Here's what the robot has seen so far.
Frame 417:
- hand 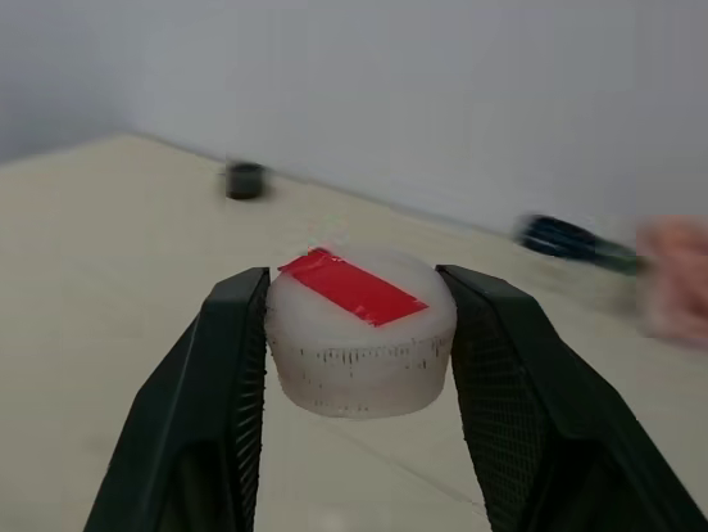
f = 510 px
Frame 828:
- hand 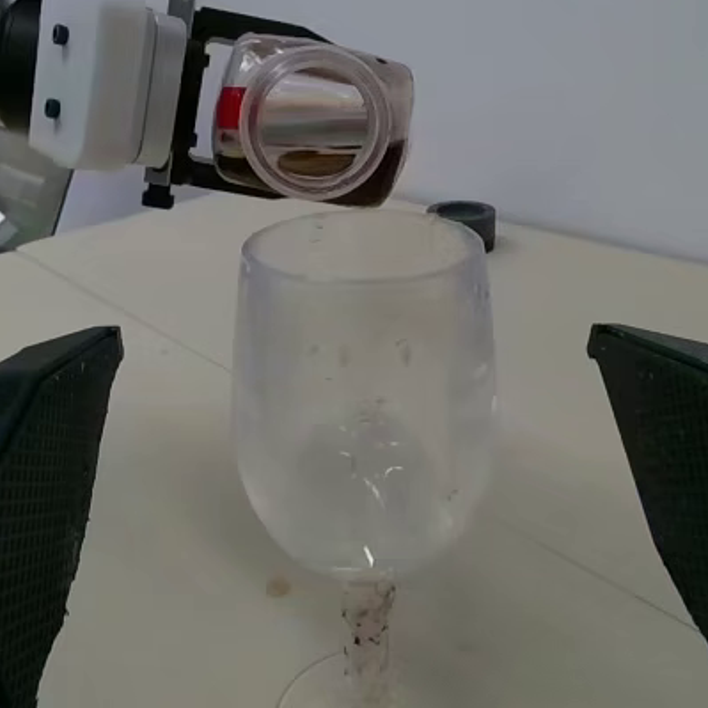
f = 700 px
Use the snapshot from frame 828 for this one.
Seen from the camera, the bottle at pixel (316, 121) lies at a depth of 0.187 metres.
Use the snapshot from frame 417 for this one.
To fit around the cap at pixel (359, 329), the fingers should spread 0.031 metres.
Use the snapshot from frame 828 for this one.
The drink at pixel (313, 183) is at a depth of 0.195 metres.
